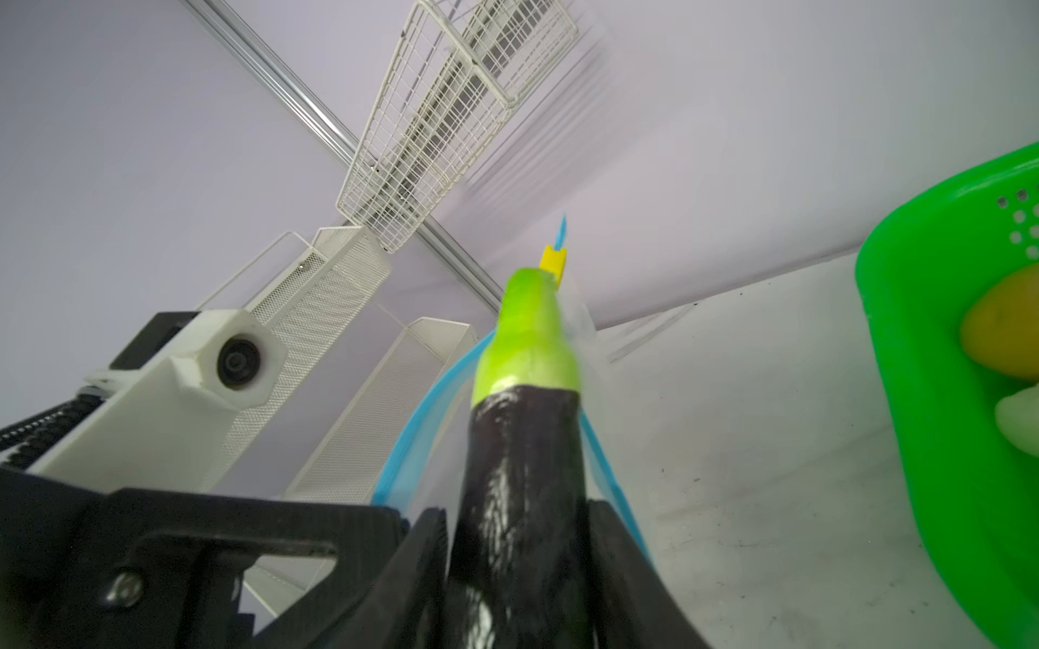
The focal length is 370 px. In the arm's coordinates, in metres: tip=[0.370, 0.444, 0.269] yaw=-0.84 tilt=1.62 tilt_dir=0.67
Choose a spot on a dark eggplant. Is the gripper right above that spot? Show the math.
Dark eggplant: at (523, 478)
Where the gripper would land: below the image
Error right in the image ≈ 0.019 m
Error up in the image ≈ -0.009 m, after correcting for the viewing angle (in raw pixels, the point is above the landing spot)
Image right, in the arm's axes = (cos(yaw), sin(yaw)) = (cos(-0.84), sin(-0.84)) = (0.667, -0.745)
Image up, in the arm's axes = (-sin(yaw), cos(yaw)) = (0.745, 0.667)
Move = error right · image right + error up · image up = 0.019 · (0.667, -0.745) + (-0.009) · (0.745, 0.667) = (0.006, -0.020) m
Target = tip + move = (0.370, 0.444) + (0.006, -0.020) = (0.376, 0.424) m
Length of the move = √(0.006² + (-0.020)²) = 0.021 m
Lined up (within 0.02 m)? 0.021 ≥ 0.02, so no
